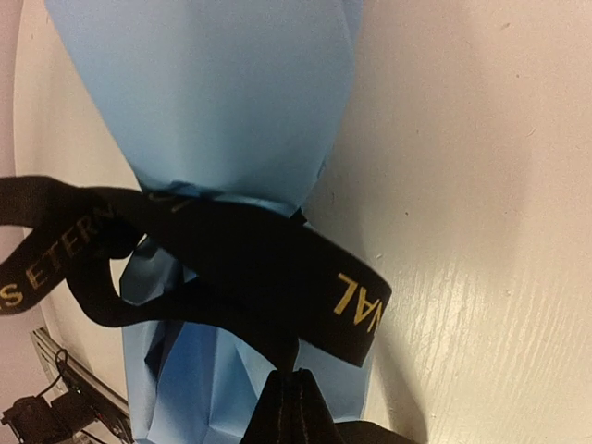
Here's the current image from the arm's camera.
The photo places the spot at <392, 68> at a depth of 132 millimetres.
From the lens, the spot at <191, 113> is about 73 millimetres away.
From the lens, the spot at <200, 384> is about 154 millimetres away.
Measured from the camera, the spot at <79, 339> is 378 millimetres away.
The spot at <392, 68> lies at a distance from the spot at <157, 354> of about 169 millimetres.
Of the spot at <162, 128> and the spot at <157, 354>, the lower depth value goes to the spot at <162, 128>.
